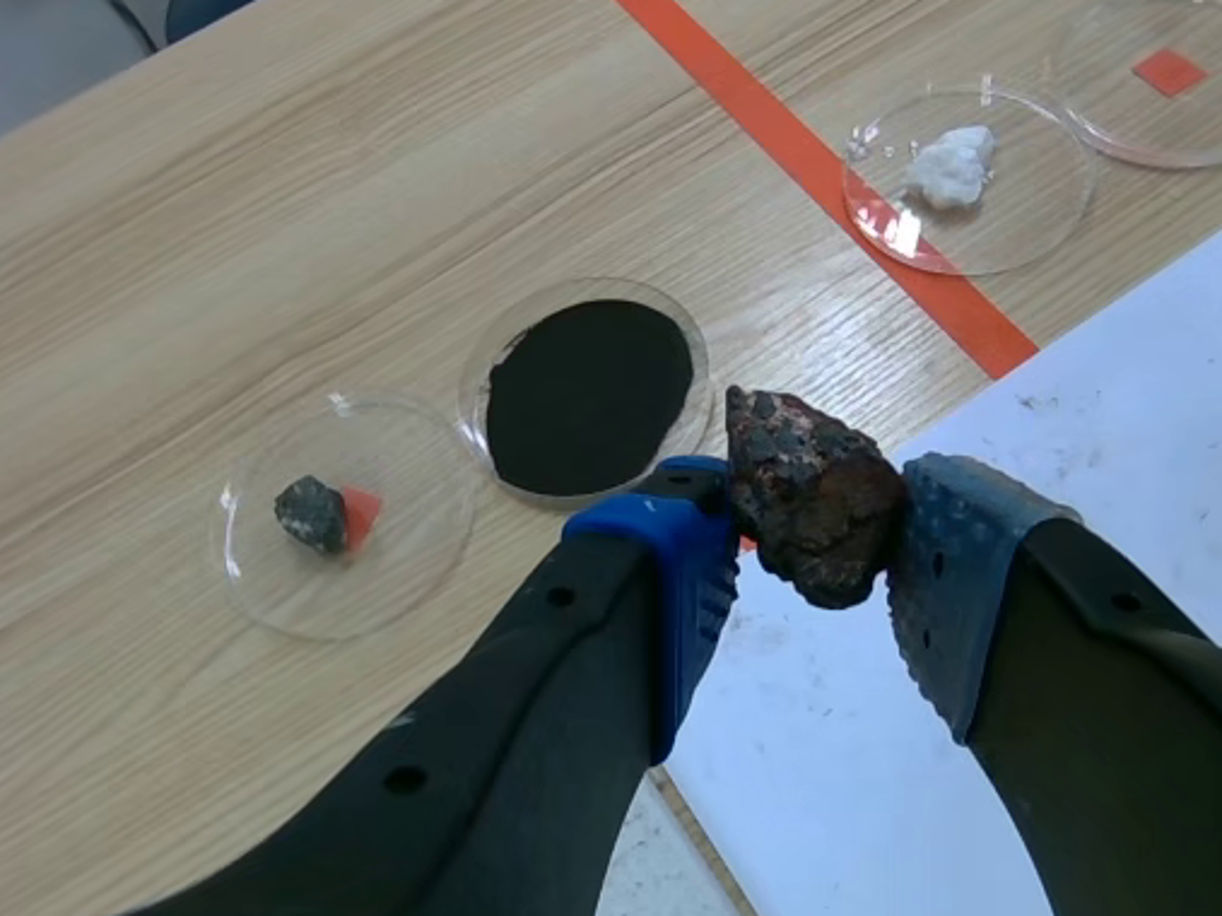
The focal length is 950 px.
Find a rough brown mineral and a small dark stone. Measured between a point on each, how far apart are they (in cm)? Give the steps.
Rough brown mineral: at (811, 497), depth ≈ 13.9 cm
Small dark stone: at (307, 512), depth ≈ 30.4 cm
Difference across the image ≈ 14.9 cm
Depth difference = 30.4 - 13.9 = 16.5 cm
Straight-line distance = √(difference across the image² + depth difference²) = √(14.9² + 16.5²) = 22.2 cm
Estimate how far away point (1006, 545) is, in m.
0.116
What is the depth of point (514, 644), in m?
0.095
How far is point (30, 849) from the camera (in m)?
0.287
